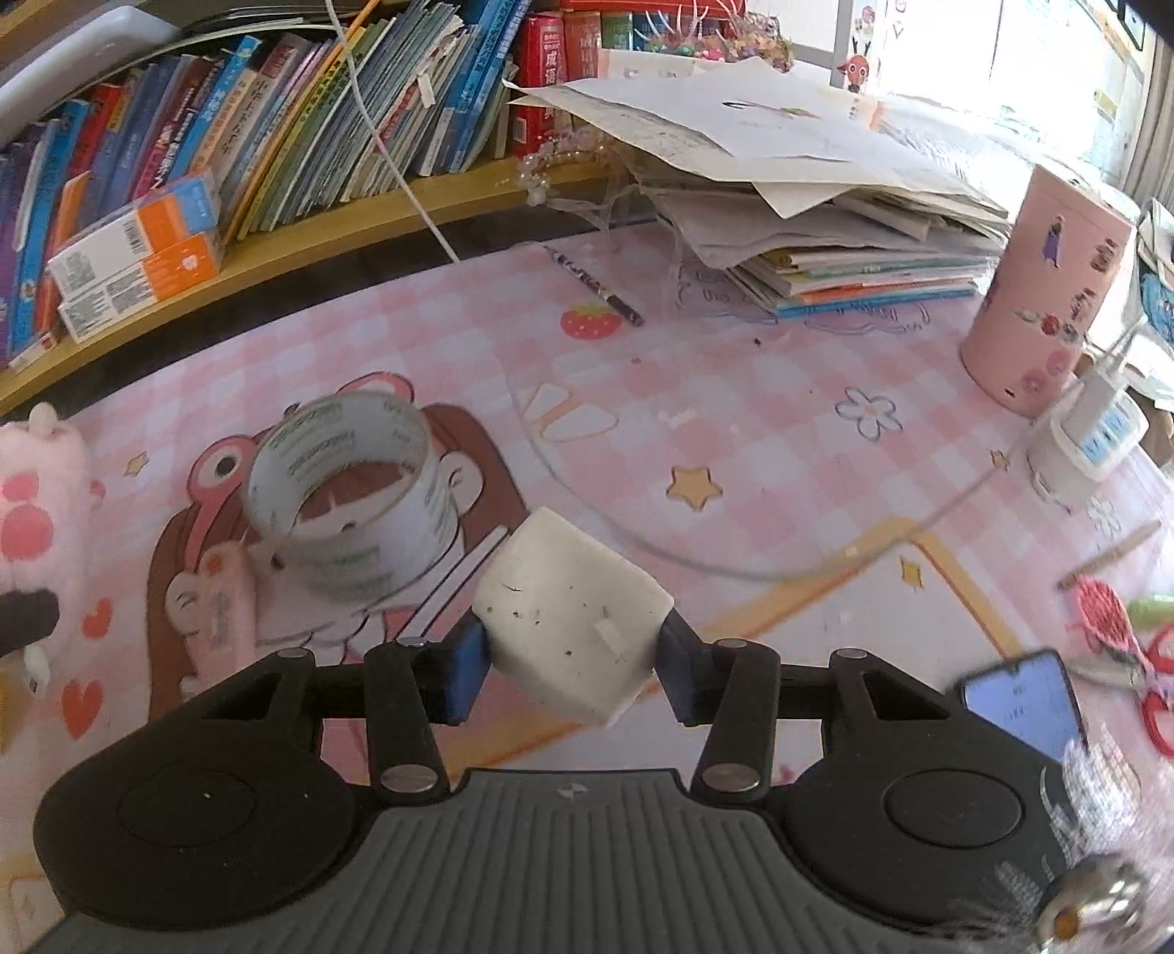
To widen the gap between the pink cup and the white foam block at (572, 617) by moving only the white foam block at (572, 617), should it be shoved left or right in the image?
left
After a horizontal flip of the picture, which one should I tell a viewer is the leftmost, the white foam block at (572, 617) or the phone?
the phone
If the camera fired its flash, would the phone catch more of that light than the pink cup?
yes
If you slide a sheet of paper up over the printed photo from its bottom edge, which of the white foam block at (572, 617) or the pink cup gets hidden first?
the white foam block
